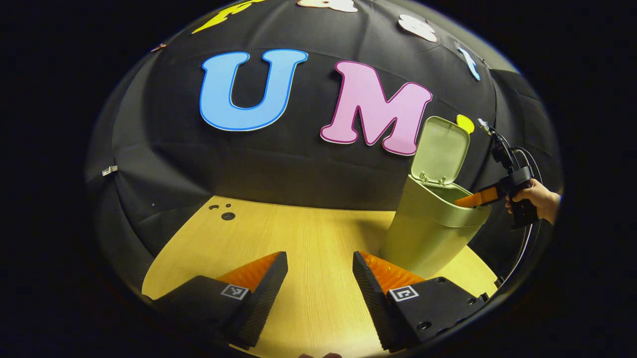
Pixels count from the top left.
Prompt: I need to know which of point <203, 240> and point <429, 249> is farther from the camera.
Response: point <203, 240>

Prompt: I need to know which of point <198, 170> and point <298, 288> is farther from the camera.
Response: point <198, 170>

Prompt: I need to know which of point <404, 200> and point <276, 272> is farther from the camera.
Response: point <404, 200>

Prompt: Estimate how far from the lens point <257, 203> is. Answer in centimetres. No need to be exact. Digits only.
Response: 60

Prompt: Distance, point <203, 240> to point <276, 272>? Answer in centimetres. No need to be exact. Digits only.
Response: 41

